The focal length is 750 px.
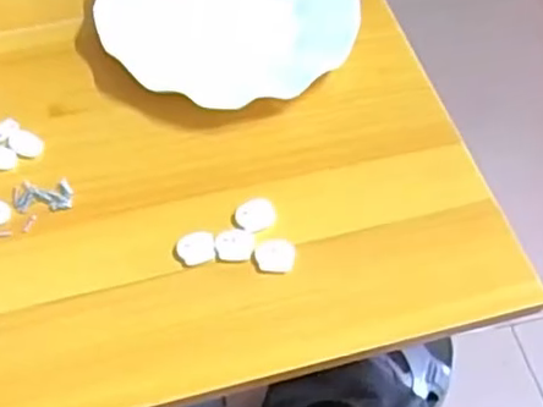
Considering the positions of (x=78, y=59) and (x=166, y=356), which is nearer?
(x=166, y=356)

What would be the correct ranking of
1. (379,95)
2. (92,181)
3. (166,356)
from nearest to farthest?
(166,356), (92,181), (379,95)

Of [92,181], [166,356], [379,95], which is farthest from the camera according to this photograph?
[379,95]

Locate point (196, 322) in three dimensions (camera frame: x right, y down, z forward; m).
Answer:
(-0.043, 0.068, 0.429)

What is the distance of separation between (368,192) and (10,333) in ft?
0.76

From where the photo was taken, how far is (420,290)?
43.8 cm

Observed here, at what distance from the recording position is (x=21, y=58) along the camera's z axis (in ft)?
1.72

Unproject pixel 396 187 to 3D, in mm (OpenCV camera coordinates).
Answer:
(80, -10, 483)

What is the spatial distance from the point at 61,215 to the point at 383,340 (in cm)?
20.6

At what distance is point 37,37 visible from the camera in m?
0.54

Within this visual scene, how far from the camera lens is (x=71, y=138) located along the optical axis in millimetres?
488

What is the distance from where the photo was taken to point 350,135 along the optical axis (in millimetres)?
504

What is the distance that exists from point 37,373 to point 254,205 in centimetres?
15.9

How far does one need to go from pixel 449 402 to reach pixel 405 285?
591 millimetres

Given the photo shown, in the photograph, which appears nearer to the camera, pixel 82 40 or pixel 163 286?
pixel 163 286

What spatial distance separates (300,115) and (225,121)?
0.05 meters

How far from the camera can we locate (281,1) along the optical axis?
0.57 metres

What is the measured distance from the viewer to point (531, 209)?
139.0 cm

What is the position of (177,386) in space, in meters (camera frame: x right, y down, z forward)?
(-0.052, 0.102, 0.417)

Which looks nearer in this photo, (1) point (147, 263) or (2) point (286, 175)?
(1) point (147, 263)

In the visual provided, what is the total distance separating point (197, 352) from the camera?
0.42m

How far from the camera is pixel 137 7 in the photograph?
532mm

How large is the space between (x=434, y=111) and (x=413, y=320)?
159mm
